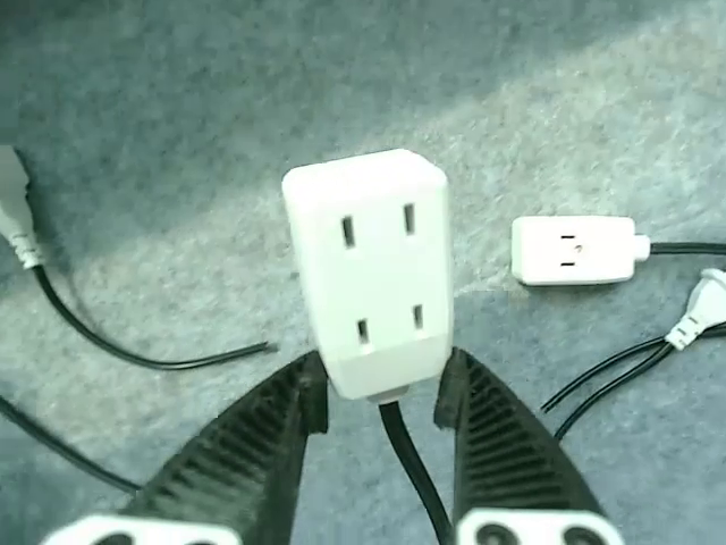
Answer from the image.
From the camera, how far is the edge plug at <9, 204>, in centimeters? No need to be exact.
23 centimeters
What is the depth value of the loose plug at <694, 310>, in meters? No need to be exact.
0.24 meters
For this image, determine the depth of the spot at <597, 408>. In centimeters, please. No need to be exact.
25 centimeters
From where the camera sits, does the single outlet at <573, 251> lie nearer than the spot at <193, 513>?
No
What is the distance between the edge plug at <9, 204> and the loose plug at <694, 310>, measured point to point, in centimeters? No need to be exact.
32 centimeters
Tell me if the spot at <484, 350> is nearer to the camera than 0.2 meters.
No
